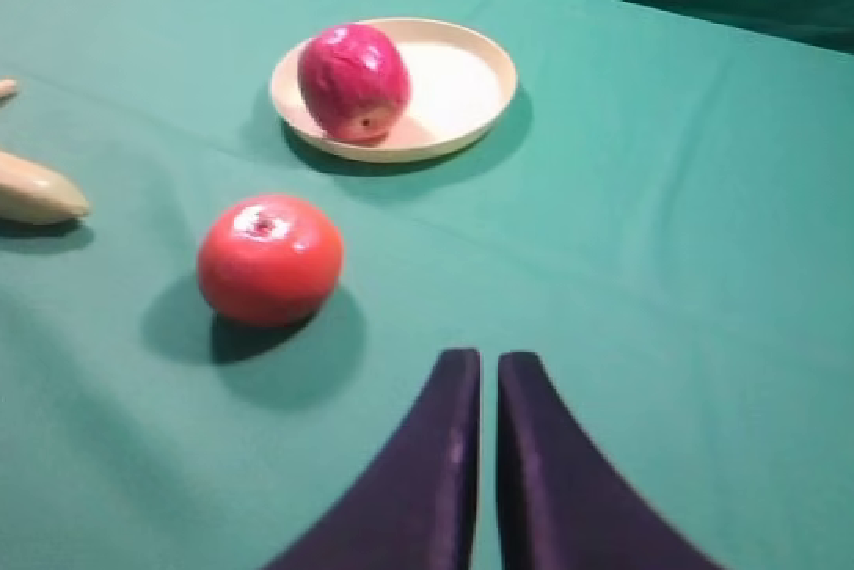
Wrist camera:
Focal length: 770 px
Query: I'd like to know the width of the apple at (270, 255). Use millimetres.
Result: 71
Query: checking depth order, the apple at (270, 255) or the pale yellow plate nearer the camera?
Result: apple
